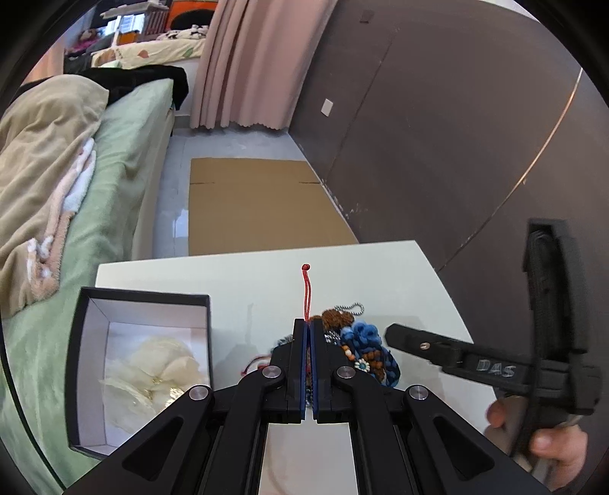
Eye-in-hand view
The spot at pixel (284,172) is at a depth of 117 centimeters.
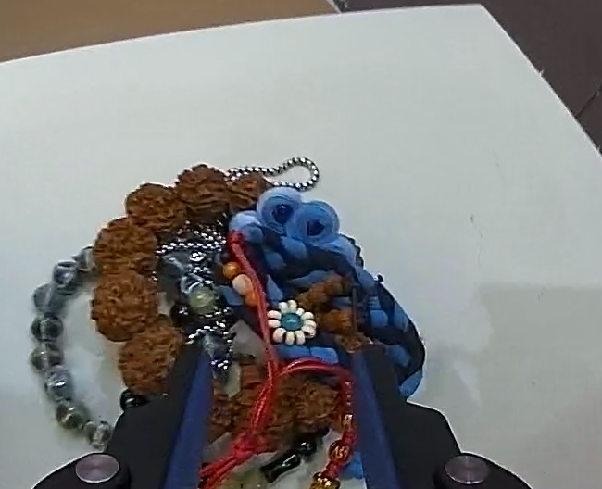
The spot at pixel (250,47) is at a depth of 24 centimeters.
